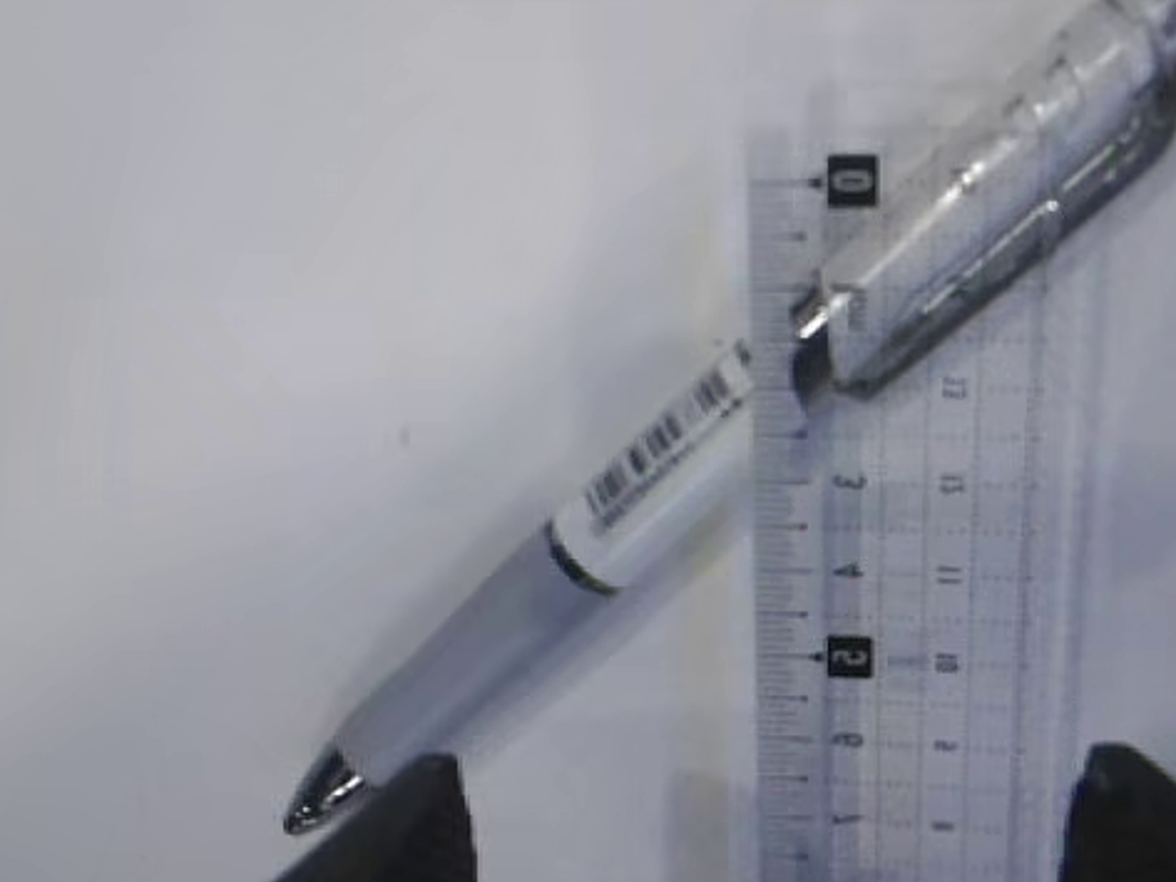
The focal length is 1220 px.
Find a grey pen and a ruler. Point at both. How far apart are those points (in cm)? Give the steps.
Grey pen: pixel (1080, 122), depth ≈ 11.8 cm
Ruler: pixel (921, 508), depth ≈ 13.6 cm
Offset across the image ≈ 3.9 cm
Depth offset = 13.6 − 11.8 = 1.8 cm
Total distance = √(offset across the image² + depth offset²) = √(3.9² + 1.8²) = 4.3 cm
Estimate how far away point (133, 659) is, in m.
0.159
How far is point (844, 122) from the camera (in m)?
0.129
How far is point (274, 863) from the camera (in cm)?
16.6
